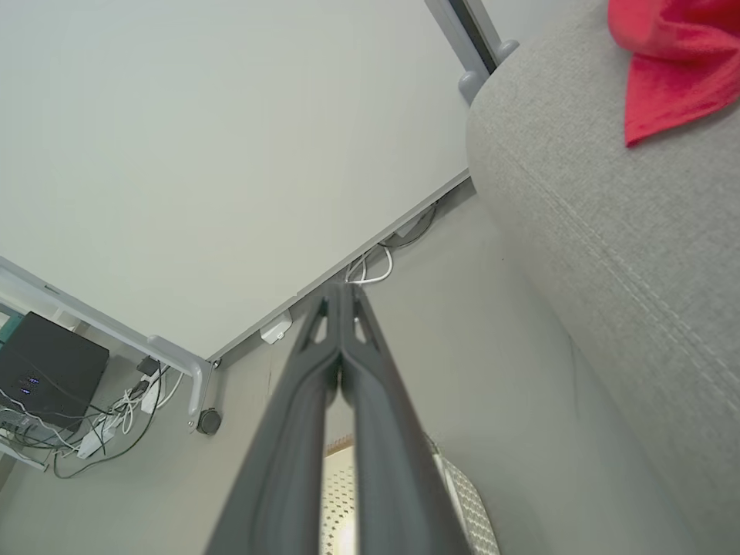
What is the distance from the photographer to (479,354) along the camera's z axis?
624 mm

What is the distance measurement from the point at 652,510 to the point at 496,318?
314 millimetres

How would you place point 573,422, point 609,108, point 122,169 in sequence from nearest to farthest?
point 609,108 < point 573,422 < point 122,169

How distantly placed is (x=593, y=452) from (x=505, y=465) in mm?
108

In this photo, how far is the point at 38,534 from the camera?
1287mm

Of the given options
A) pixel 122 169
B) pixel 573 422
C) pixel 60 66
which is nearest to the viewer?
pixel 573 422

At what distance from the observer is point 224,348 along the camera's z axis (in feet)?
3.361

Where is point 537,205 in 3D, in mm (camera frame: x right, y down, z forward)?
(118, -51, 275)

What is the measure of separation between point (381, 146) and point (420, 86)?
0.405 ft

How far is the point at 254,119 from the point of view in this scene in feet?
2.151

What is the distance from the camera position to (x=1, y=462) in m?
2.045

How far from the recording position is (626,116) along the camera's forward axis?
0.216 metres

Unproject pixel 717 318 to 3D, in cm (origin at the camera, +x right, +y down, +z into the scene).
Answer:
(14.2, 1.7, 15.9)

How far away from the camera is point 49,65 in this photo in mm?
542

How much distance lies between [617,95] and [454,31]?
479 mm

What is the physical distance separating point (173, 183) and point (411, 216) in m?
0.495

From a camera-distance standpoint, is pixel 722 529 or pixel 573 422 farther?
pixel 573 422

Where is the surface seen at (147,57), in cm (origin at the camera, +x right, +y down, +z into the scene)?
(-35.6, -35.3, 56.5)

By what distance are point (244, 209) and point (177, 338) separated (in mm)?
452

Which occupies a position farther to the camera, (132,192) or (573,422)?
(132,192)

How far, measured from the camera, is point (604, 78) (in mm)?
256

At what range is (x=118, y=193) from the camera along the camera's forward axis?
698 mm
